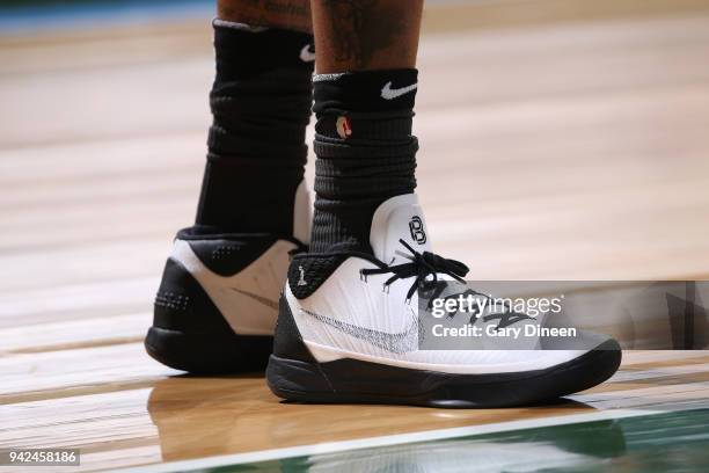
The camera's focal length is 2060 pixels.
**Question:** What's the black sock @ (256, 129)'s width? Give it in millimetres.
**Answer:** 88

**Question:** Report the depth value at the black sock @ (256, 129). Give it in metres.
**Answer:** 1.990

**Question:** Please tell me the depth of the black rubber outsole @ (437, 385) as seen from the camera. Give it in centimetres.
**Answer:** 177.4

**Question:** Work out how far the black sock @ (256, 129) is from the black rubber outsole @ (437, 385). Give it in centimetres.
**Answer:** 35.8

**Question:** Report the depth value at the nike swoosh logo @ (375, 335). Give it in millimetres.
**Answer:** 1807

